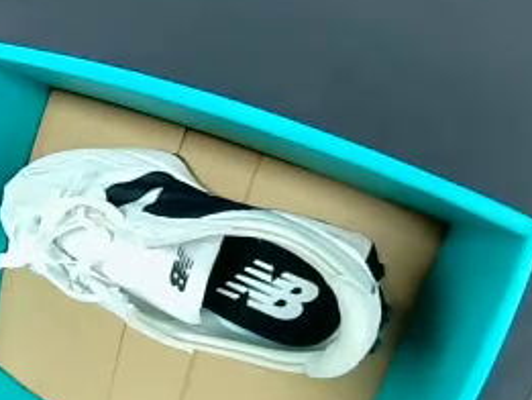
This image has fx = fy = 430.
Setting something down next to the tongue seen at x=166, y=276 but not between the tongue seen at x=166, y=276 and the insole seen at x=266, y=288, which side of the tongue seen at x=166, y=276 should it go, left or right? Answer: left
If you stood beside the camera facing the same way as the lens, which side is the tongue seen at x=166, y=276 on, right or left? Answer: left
